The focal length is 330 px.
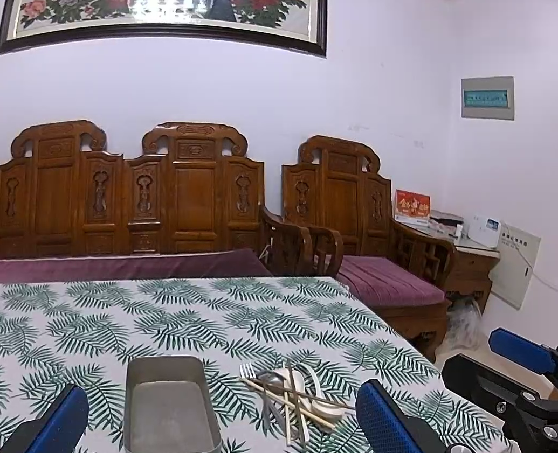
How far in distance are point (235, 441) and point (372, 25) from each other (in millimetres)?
2273

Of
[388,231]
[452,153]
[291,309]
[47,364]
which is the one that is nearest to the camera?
[47,364]

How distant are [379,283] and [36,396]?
1309 mm

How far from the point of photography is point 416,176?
208.6cm

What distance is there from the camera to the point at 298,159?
1.808 metres

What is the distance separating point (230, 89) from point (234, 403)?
1.543m

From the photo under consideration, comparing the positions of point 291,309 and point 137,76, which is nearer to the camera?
point 291,309

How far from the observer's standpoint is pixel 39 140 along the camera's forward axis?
1.313m

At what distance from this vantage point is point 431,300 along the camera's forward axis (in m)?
1.364

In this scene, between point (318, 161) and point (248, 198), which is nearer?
point (248, 198)

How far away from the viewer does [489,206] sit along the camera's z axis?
6.001 ft

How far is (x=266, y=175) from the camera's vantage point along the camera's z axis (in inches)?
69.63

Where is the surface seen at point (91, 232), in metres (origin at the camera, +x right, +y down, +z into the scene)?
(-0.884, 0.000, 1.408)

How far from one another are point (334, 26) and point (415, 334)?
1747 mm

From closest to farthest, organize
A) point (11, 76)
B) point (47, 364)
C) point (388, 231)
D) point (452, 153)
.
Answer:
1. point (47, 364)
2. point (11, 76)
3. point (388, 231)
4. point (452, 153)

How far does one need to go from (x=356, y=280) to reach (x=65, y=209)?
139.0 centimetres

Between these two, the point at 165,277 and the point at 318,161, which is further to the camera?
the point at 318,161

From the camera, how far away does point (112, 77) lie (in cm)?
141.4

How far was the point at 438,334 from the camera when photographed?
56.87 inches

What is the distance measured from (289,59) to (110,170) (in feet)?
3.678

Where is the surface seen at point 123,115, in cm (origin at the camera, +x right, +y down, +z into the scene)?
(-74.2, -59.4, 147.2)

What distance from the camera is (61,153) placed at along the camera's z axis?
4.462 feet

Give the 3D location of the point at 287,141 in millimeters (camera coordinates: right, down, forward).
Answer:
(54, -466, 1776)
